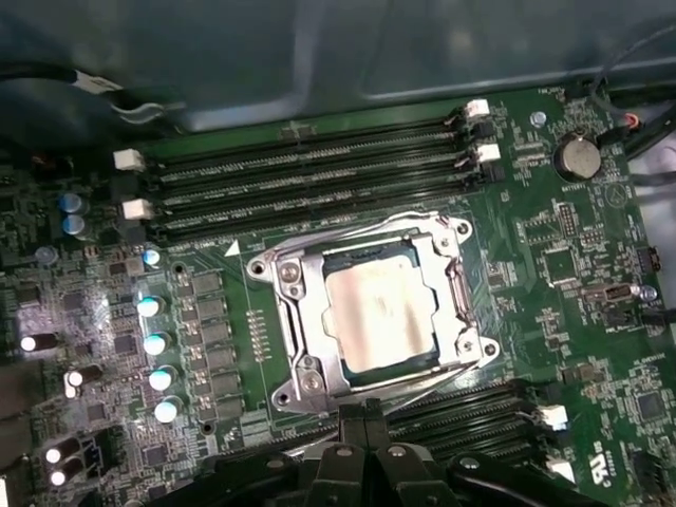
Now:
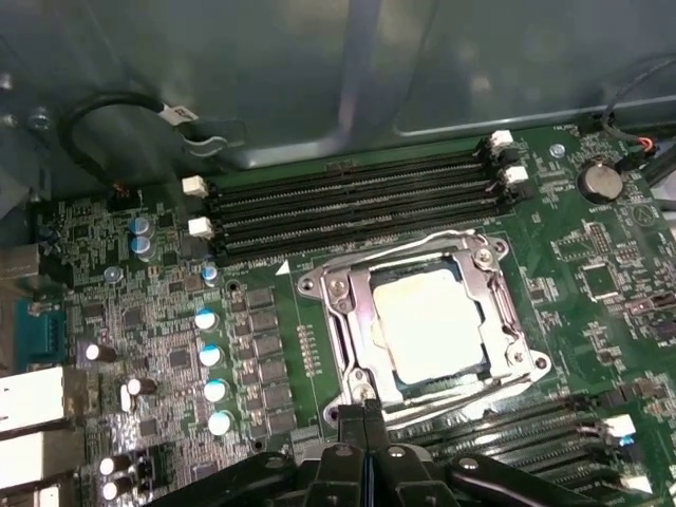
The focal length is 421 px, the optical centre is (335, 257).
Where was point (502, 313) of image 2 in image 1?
[457, 300]
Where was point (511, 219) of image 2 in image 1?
[479, 197]
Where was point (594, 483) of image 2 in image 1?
[523, 462]
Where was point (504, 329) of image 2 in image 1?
[457, 317]
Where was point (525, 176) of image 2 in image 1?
[497, 155]
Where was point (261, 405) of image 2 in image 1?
[209, 390]
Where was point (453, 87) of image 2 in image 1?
[426, 52]
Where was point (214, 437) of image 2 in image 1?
[163, 423]
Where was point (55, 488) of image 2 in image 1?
[2, 479]
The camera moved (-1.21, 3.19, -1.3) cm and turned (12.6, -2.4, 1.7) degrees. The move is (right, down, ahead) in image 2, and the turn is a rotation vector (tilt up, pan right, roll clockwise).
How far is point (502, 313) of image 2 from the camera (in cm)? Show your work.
In image 1: (457, 300)
Lens distortion: small
With the camera's turn undone = (457, 300) rotated by (-12.6, 2.4, -1.7) degrees = (486, 394)
Shift in y = 394 - 313 = 81 px
Pixels from centre = 394 - 257 = 137 px
Depth = (focal length * move down - pixels from centre * move ahead) / shift = (421 * 3.19 - 137 * (-1.3)) / 81 = (1342.99 - (-178.1)) / 81 = 1521.09 / 81 = 18.8 cm
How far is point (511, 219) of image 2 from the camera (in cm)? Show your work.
In image 1: (479, 197)
Lens distortion: small
With the camera's turn undone = (479, 197) rotated by (-12.6, 2.4, -1.7) degrees = (497, 285)
Shift in y = 285 - 219 = 66 px
Pixels from centre = 285 - 257 = 28 px
Depth = (focal length * move down - pixels from centre * move ahead) / shift = (421 * 3.19 - 28 * (-1.3)) / 66 = (1342.99 - (-36.4)) / 66 = 1379.39 / 66 = 20.9 cm
